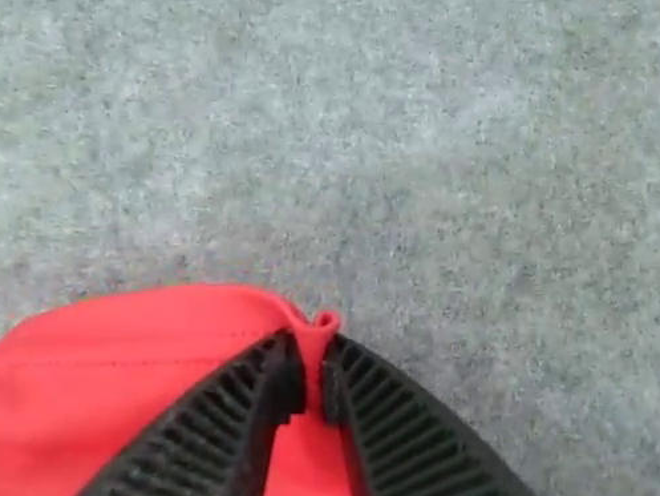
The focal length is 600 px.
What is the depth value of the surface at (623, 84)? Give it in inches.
7.3 inches
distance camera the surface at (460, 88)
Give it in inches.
7.2 inches
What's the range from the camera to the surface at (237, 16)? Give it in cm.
18.7 centimeters
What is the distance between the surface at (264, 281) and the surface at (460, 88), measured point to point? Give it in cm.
8.2 centimeters
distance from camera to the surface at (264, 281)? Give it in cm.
17.0 centimeters
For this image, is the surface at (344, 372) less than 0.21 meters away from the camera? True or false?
true
